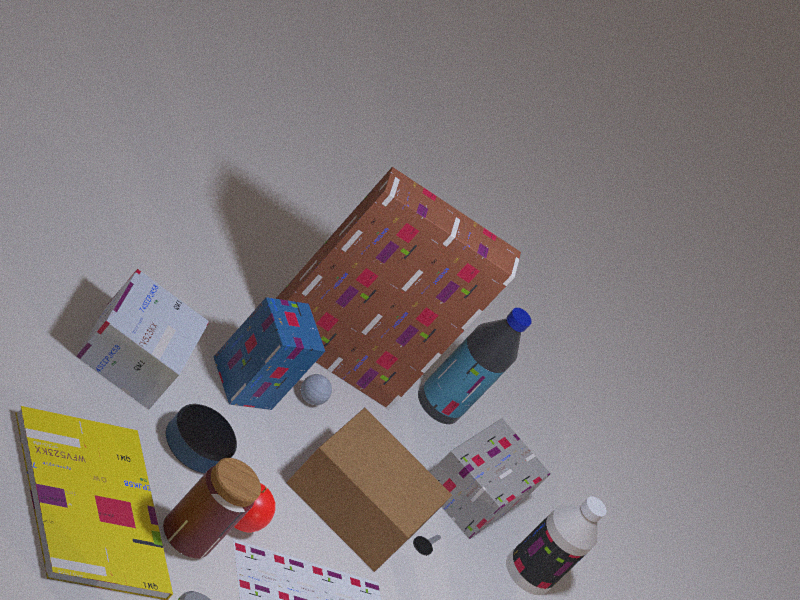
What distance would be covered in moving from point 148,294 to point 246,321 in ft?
0.454

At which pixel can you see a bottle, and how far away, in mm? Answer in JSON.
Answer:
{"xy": [473, 367], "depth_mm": 4550}

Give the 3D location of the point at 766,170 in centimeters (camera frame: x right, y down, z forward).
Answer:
(56.5, -20.0, 546.7)

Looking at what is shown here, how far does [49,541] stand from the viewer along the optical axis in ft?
13.272

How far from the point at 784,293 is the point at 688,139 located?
0.962 feet

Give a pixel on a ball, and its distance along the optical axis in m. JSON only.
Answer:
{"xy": [316, 389], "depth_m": 4.460}

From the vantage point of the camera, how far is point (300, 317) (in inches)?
172.25

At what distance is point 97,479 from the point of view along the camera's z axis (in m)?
4.155

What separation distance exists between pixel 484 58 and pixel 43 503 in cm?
138.3

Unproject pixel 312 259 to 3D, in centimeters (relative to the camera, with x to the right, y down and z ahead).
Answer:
(-11.1, -5.1, 450.0)

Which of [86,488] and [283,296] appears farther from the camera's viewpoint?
[283,296]

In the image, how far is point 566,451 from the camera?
15.523 feet

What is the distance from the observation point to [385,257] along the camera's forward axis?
174.09 inches

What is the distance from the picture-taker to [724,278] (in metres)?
5.211

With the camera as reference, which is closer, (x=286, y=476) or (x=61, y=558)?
(x=61, y=558)

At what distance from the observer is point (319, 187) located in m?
4.783

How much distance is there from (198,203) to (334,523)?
0.509 meters

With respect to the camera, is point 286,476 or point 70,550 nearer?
point 70,550

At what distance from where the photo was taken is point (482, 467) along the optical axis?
448.8 cm
